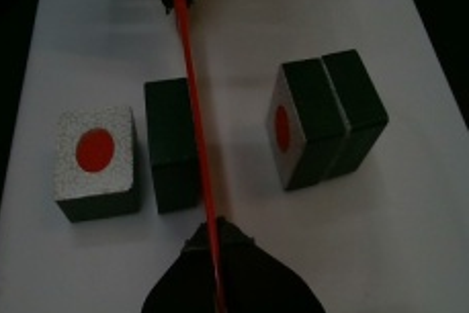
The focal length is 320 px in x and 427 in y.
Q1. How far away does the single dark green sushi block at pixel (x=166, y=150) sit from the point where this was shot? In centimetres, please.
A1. It's about 12.5cm away.

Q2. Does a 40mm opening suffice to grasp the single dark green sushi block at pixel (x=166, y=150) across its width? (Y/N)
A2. Y

